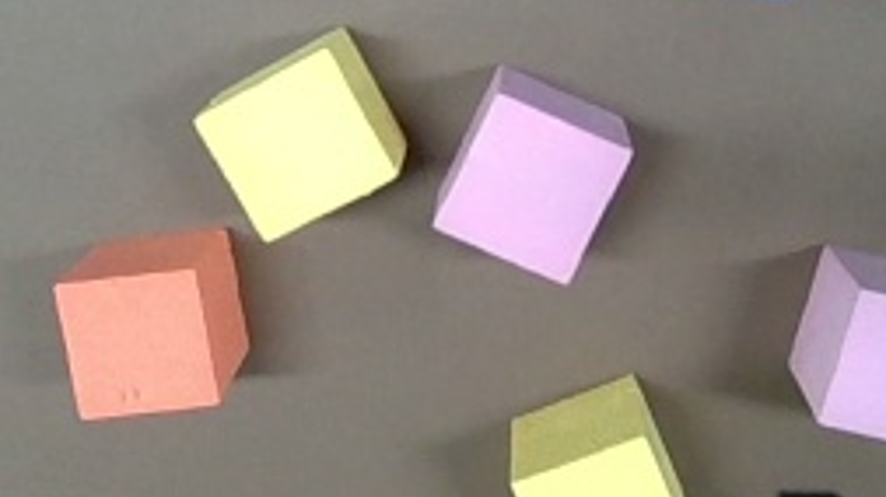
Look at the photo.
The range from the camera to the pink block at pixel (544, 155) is 0.537 meters.
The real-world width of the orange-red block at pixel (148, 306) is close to 0.077 meters.
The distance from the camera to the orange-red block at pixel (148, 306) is 0.551 meters.
